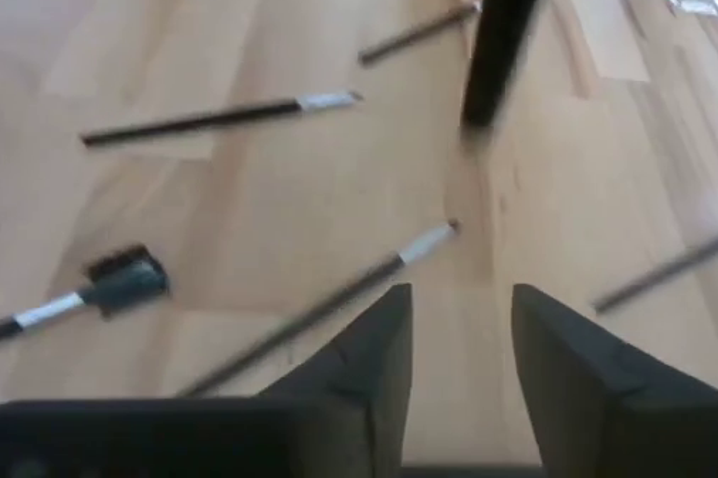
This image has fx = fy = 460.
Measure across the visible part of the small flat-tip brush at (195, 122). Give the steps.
True size ≈ 14.1 cm
Endpoints: (83, 141), (359, 95)
Size in the image = √((359 − 83)² + (141 − 95)²) = 280 px
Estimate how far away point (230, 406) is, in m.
0.035
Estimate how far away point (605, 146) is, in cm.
28.4
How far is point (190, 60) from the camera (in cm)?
26.4
